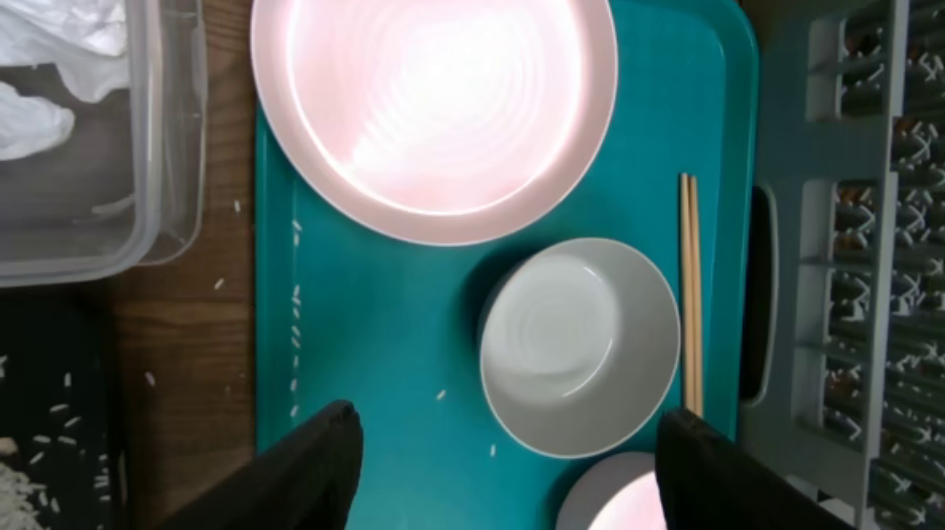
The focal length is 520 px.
Only counting the approach direction, the napkin at pixel 56,37 is forward of the fingertip plane by 149 millimeters.
Only counting the approach direction, the white bowl at pixel 577,347 is forward of the fingertip plane by 191 millimeters.
With respect to the fingers, the white bowl at pixel 577,347 is located on the right.
Aiming the tool tip at the napkin at pixel 56,37 without moving forward requires 181 millimeters to the left and 57 millimeters up.
